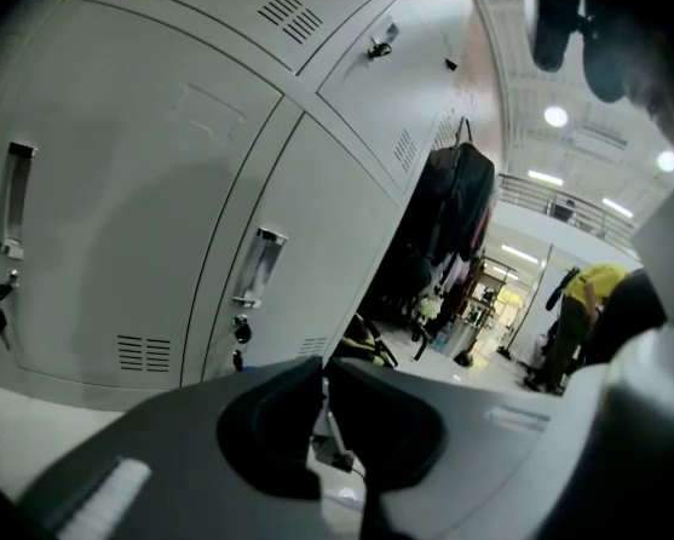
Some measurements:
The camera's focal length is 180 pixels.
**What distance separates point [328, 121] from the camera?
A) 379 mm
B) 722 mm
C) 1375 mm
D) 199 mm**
D

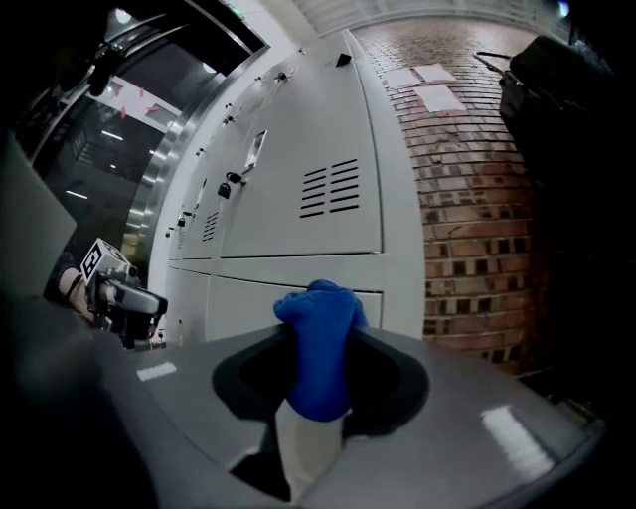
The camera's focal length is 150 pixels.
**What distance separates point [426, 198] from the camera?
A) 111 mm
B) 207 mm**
A

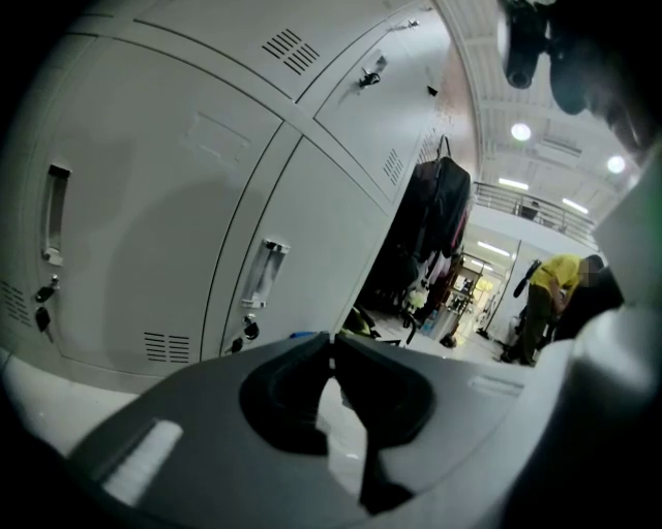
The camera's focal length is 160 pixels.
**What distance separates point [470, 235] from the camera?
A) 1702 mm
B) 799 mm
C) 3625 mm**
C

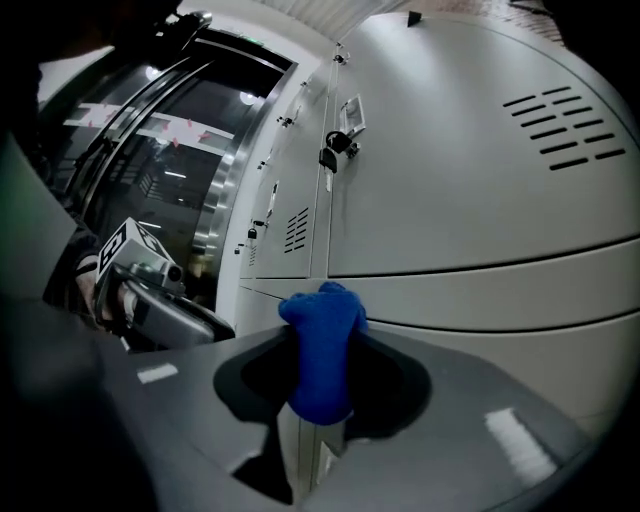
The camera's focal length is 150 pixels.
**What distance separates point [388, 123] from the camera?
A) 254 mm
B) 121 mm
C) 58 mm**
B

